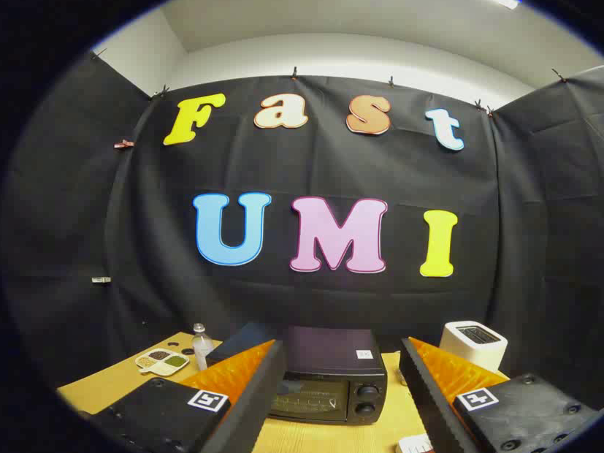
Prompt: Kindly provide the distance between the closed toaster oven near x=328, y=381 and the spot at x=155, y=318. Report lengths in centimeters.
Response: 88.4 centimeters

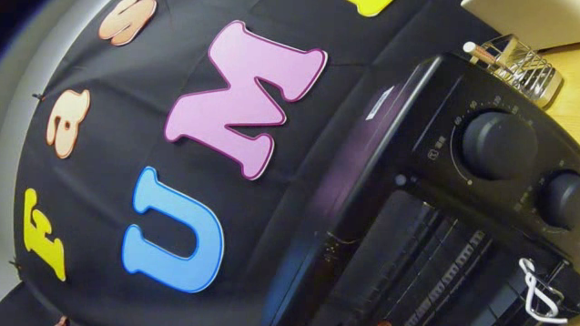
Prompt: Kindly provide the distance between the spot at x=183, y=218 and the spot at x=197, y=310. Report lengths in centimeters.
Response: 30.4 centimeters

